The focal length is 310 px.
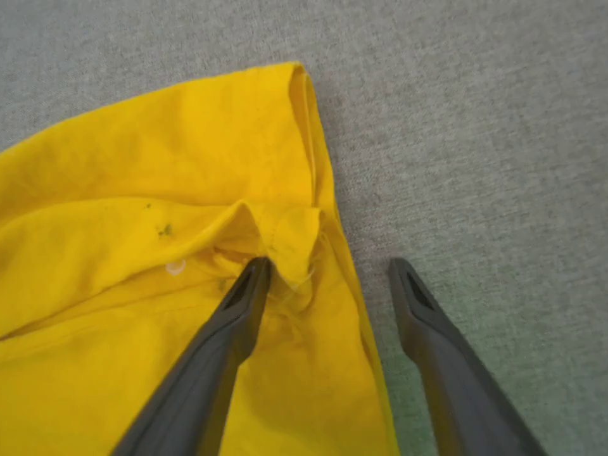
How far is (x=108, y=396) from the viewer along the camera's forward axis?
10.9 cm

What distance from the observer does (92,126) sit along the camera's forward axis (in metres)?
0.11

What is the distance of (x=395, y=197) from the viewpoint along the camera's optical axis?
4.02 inches

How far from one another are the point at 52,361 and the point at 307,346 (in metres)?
0.09

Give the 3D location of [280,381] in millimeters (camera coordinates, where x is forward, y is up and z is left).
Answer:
(97, -48, 7)

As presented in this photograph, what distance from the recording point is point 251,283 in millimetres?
91

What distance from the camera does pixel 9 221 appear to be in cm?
12.2

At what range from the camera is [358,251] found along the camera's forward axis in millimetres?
102

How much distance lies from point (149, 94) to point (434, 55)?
101mm

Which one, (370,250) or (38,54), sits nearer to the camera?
(370,250)

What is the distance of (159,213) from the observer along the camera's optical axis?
0.343 ft

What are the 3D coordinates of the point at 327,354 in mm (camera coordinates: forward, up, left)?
(95, -39, -7)

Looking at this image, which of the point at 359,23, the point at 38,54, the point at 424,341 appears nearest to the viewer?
the point at 424,341

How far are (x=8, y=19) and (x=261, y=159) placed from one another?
0.20 meters

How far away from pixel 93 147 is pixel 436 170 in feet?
0.38

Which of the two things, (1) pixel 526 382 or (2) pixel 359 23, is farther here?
(2) pixel 359 23

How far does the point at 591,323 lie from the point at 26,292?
0.19m

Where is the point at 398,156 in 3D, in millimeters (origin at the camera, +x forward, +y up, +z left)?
(104, 24, -32)

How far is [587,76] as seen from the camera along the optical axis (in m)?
0.10

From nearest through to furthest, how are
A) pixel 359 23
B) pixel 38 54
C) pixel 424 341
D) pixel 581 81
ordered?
pixel 424 341, pixel 581 81, pixel 359 23, pixel 38 54

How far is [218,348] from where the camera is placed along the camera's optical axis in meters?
0.07

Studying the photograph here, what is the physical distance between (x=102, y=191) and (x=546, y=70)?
0.16m

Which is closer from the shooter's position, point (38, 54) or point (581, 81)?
point (581, 81)
